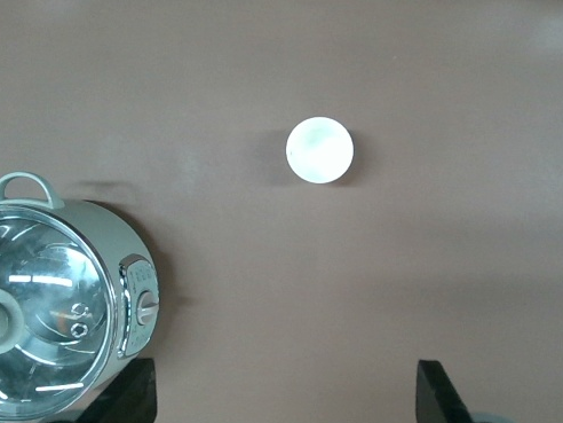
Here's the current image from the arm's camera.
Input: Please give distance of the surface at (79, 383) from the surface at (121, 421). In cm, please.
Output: 46.9
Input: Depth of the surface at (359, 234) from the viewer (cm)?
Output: 59.5
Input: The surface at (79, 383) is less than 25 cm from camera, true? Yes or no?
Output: No.
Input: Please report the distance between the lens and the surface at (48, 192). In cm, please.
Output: 51.5
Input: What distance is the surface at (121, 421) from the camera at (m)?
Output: 0.128
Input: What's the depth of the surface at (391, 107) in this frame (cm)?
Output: 58.7
